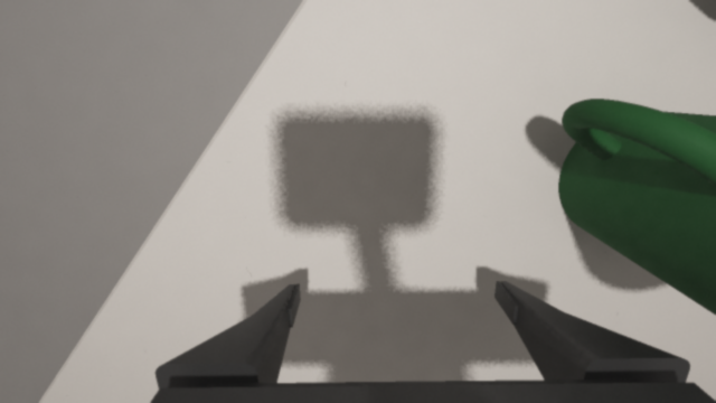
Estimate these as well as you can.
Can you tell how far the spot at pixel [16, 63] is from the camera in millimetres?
That's 749 mm.
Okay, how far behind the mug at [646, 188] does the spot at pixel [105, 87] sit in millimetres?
The spot at pixel [105, 87] is 642 mm farther back.
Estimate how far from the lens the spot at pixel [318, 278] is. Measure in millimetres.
Maybe 194 mm.
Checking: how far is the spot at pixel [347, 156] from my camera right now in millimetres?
Looks like 171 mm.
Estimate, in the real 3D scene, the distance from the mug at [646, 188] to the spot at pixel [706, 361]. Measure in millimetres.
Somewhere around 176 mm.
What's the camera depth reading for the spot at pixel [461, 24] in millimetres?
It's 151 mm away.
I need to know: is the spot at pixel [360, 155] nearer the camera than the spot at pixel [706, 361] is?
Yes
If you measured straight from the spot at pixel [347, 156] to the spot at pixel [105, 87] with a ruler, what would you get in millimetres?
About 851 mm, straight-line.
